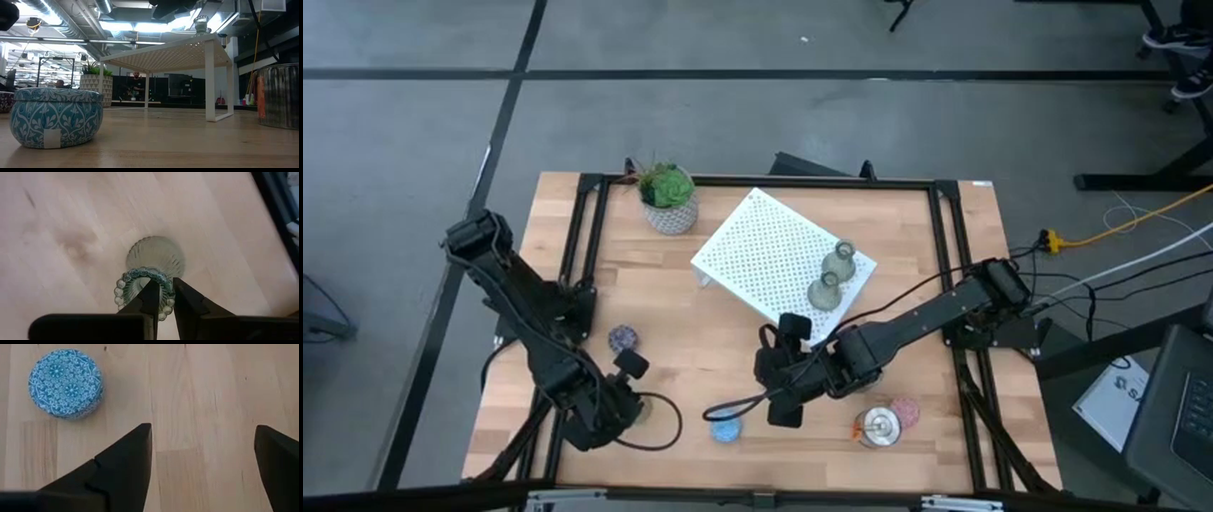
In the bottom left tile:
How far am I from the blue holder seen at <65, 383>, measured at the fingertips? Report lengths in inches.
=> 6.8
